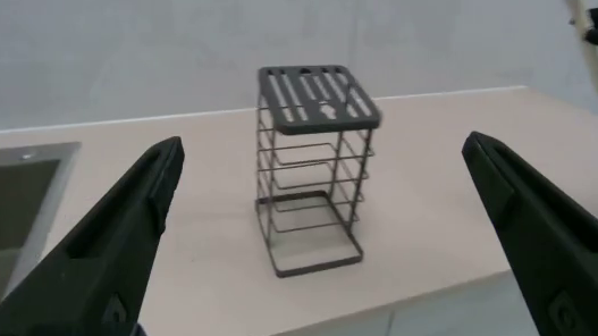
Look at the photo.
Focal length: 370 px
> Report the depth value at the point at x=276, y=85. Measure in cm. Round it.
46 cm
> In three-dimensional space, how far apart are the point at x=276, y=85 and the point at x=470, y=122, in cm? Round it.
64 cm
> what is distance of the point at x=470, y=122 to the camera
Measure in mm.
913 mm
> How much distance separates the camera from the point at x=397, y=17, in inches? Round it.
35 in
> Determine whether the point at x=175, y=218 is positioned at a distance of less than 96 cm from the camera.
yes
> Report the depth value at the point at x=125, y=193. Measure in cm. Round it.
10 cm
